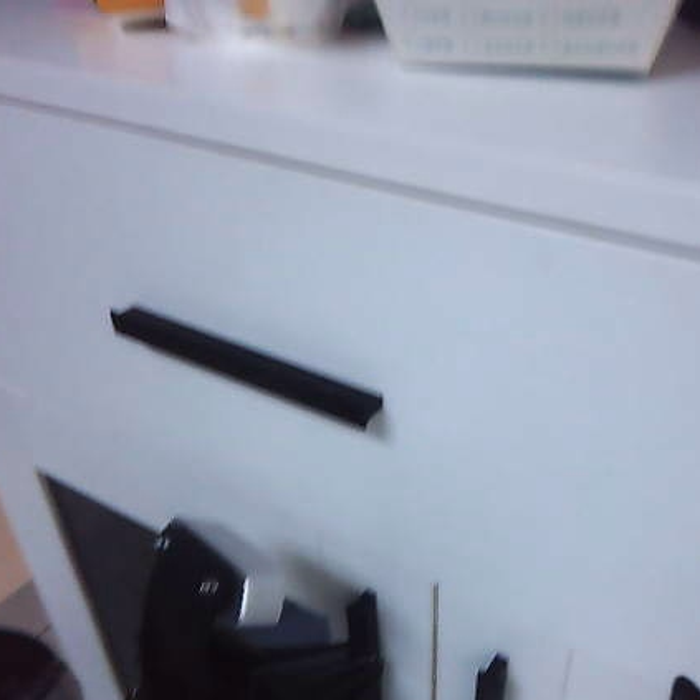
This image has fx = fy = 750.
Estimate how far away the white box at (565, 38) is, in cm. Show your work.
Physical size ≈ 11.1 cm
Opposite edges: (386, 38), (666, 38)
Apparent size = 666 - 386 = 280 px
Distance from the camera = focal length × physical size / apparent size = 750 × 11.1 / 280 = 29.7 cm
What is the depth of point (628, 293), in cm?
23.3
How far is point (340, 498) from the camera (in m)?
0.36
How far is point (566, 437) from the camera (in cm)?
27.3
